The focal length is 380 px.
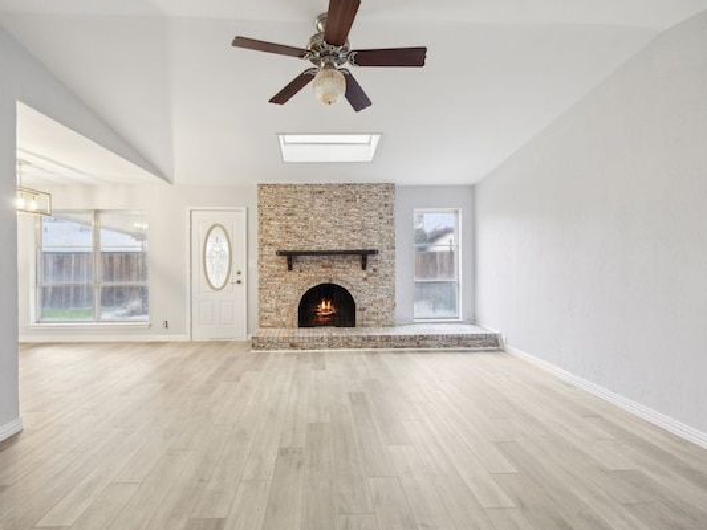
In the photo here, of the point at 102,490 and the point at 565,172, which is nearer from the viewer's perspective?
the point at 102,490

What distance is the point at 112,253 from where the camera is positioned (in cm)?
601

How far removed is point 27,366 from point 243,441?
12.0 ft

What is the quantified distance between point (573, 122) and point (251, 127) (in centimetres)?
342

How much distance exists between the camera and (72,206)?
5.85m

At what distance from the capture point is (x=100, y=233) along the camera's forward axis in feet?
19.6

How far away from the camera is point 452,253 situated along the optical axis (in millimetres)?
6747

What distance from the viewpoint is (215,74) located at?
339cm

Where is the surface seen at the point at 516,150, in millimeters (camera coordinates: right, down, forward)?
(2124, -1504, 5190)

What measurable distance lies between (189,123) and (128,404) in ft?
9.68

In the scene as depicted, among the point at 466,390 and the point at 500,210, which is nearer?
the point at 466,390

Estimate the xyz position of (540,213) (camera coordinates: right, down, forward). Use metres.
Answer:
(2.19, -0.60, 4.67)

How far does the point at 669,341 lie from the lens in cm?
304

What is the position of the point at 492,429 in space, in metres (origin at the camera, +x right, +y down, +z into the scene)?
(1.02, 1.22, 2.87)

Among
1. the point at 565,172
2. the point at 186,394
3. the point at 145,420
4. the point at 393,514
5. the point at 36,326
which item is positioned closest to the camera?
the point at 393,514

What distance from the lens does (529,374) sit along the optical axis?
14.3 ft

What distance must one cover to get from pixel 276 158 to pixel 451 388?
11.8 feet

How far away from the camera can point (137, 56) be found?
308cm

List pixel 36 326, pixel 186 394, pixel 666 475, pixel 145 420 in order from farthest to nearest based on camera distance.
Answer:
pixel 36 326 → pixel 186 394 → pixel 145 420 → pixel 666 475

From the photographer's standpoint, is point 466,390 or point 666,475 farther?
point 466,390

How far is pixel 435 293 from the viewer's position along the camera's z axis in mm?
6689

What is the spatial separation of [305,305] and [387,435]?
12.4 feet

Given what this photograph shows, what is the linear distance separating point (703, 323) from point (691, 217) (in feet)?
2.45
